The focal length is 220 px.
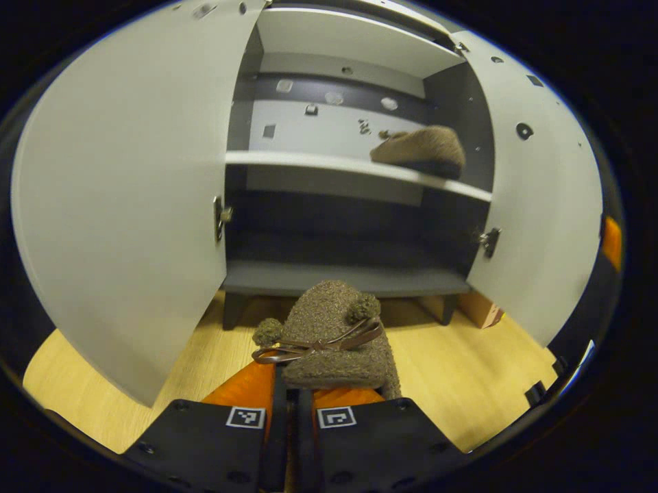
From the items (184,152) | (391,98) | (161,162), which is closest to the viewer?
(161,162)

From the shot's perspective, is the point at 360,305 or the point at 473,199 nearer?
the point at 360,305

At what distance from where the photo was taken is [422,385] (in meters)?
0.306

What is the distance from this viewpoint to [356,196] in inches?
25.13

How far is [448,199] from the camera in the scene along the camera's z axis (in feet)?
1.819

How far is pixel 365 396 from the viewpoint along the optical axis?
0.082 metres

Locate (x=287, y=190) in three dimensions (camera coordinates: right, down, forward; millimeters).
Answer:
(-114, -182, 600)

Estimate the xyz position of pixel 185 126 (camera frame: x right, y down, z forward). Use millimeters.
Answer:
(-135, -139, 152)

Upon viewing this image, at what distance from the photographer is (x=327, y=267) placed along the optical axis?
464mm

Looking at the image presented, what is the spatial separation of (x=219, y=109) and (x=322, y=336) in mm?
326

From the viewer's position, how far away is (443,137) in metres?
0.297

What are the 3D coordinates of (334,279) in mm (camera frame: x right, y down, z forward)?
(12, 71, 420)

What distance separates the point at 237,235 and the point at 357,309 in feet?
1.632

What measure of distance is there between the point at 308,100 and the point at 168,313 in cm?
69.3

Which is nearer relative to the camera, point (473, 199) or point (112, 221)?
point (112, 221)

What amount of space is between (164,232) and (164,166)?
69 mm

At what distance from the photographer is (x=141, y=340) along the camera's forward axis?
0.115 meters

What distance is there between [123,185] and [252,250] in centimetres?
40.8

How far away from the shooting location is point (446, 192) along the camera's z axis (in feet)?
1.841

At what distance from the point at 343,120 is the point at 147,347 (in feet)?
2.411

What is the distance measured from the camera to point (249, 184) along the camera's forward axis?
0.570 meters

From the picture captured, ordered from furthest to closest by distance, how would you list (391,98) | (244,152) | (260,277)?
1. (391,98)
2. (260,277)
3. (244,152)

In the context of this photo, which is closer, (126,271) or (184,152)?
(126,271)
